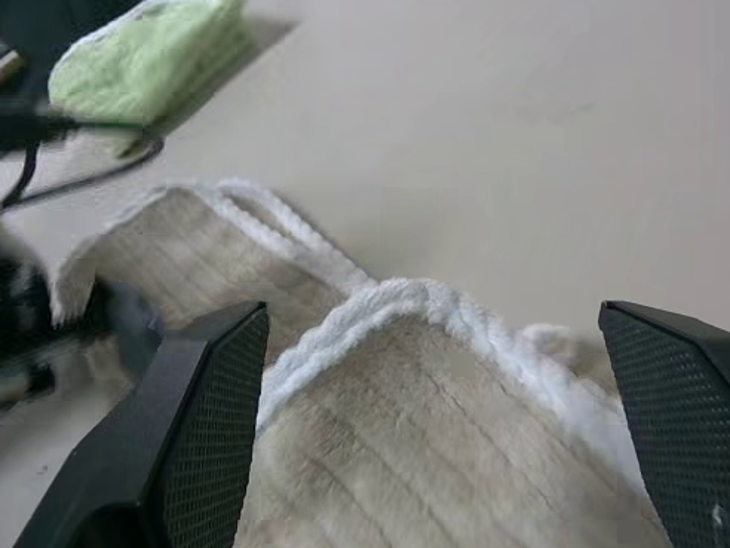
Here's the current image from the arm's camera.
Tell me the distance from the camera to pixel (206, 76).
Around 480 mm.

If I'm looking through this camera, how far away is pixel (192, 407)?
I'd estimate 68 mm.

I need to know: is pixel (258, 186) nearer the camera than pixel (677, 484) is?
no

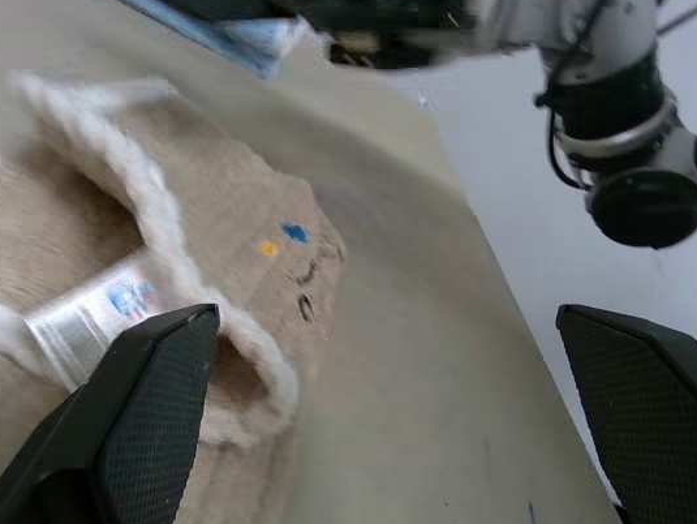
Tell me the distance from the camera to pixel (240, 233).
Around 215 mm.

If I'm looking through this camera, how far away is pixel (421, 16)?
I'd estimate 174 mm.

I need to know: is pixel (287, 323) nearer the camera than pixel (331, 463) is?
no

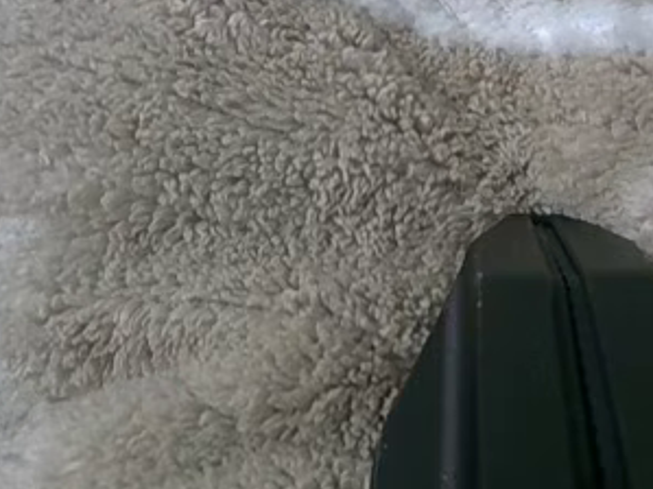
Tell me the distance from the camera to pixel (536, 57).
Around 100 mm.

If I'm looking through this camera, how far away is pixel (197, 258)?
I'd estimate 99 mm.

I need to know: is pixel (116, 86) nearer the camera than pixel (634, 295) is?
no

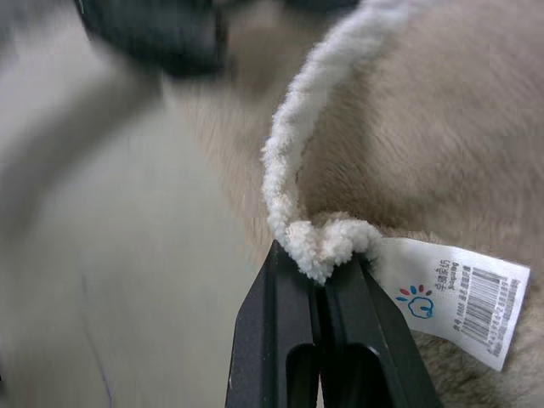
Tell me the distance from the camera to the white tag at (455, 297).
Around 87 mm.

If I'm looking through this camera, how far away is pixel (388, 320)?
I'd estimate 64 mm.

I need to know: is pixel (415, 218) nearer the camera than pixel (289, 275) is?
no

